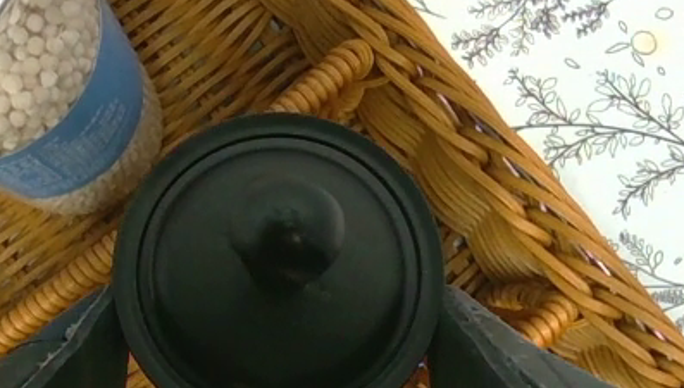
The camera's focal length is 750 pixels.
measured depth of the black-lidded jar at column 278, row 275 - 12 centimetres
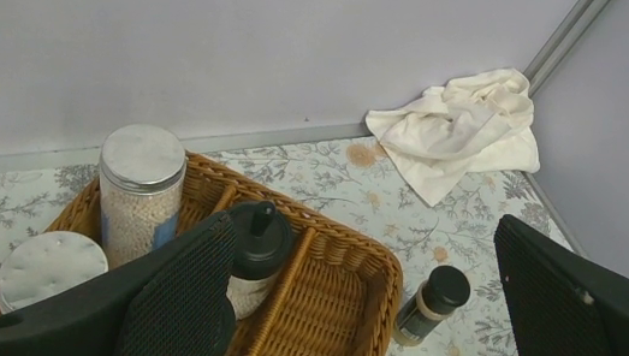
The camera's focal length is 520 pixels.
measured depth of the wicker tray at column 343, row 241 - 52 centimetres
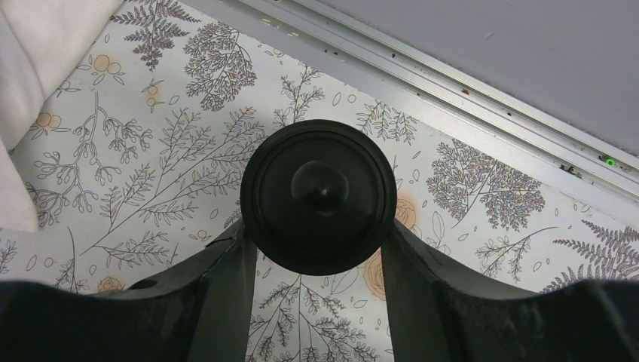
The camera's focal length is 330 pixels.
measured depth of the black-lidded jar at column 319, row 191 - 11 centimetres
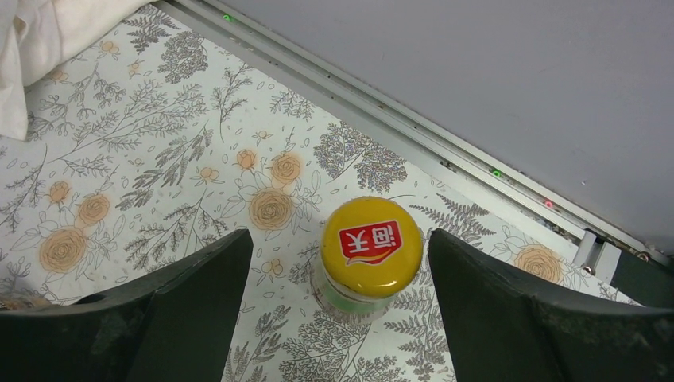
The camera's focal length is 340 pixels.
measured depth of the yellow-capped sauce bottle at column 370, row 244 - 11 centimetres
